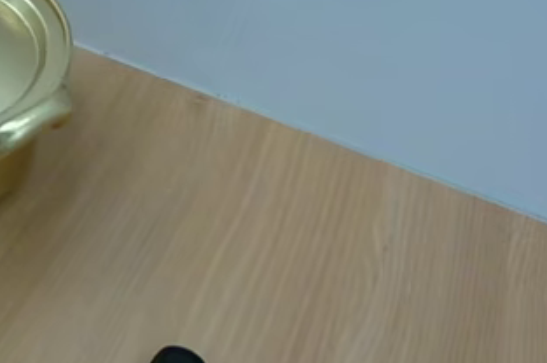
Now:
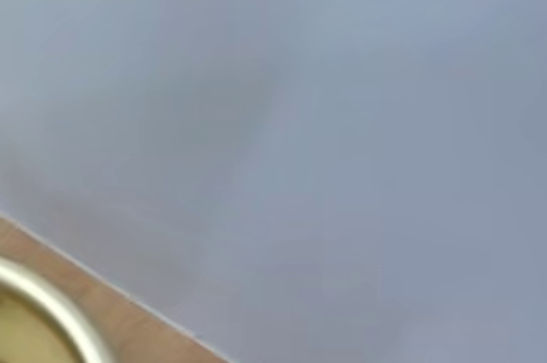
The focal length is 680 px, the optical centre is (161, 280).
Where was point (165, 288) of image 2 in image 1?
[80, 12]
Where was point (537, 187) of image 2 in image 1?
out of view
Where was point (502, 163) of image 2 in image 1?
out of view
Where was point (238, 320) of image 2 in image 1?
[137, 19]
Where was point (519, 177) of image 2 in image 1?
out of view
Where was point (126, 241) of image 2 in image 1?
out of view
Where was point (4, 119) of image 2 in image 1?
out of view
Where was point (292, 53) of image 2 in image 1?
out of view
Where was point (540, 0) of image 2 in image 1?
out of view
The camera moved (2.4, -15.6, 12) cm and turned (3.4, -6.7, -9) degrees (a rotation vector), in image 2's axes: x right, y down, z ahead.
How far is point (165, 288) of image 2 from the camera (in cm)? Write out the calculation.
Same point in image 1: (80, 12)
Lens distortion: small
Corrected for the turn = (80, 12) rotated by (-3.4, 6.7, 9) degrees = (199, 55)
Disparity in y = 55 - 288 = -233 px
Pixels from centre = 55 - 280 = -225 px
Depth = (focal length · move down - pixels from centre · move ahead) / disparity = (680 · (-15.6) - (-225) · 12) / (-233) = (-10608 - (-2700)) / (-233) = -7908 / (-233) = 33.9 cm
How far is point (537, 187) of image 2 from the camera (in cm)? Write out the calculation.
Same point in image 1: out of view, so can't triangulate
Depth by eye ≈ 19.2 cm
